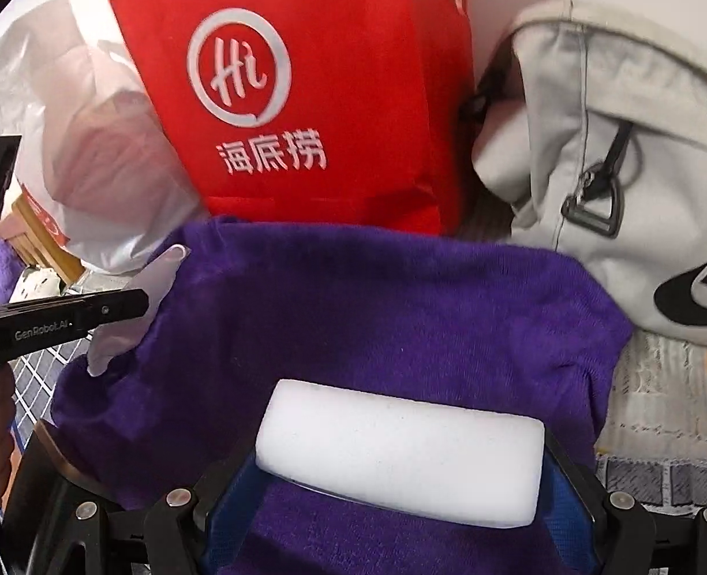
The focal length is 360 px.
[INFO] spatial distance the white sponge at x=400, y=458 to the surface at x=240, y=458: 1.6 inches
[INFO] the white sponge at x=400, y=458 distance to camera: 3.1 inches
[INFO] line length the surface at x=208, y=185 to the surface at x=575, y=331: 11.6 inches
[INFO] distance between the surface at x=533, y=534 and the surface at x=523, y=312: 4.6 inches
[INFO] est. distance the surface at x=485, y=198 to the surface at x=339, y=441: 9.8 inches
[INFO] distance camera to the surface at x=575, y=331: 5.8 inches
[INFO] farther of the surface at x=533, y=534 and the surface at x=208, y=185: the surface at x=208, y=185
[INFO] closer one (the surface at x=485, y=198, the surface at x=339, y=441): the surface at x=339, y=441
